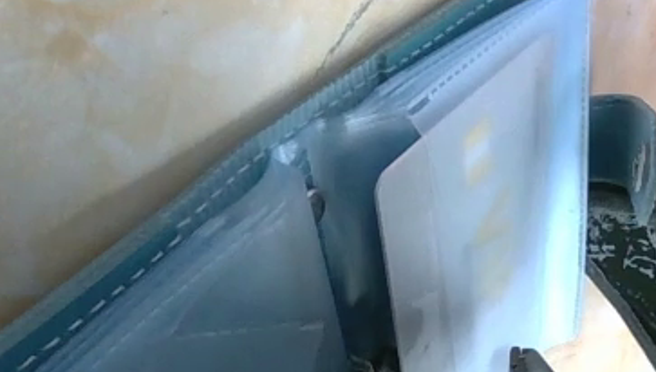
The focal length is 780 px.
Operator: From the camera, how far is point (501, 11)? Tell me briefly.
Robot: Around 143 millimeters.
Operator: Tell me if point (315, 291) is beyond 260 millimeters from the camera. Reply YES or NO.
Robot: NO
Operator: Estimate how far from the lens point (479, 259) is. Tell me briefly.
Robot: Somewhere near 142 millimeters.
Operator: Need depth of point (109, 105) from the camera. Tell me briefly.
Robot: Point (109, 105) sits about 94 millimeters away.
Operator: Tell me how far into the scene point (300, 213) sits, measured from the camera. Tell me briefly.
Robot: Its depth is about 115 millimeters.
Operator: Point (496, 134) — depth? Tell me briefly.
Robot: Roughly 135 millimeters from the viewpoint.
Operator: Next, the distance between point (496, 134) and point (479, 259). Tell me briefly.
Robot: The distance is about 24 millimeters.
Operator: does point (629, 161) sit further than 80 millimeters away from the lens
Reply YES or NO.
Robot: YES
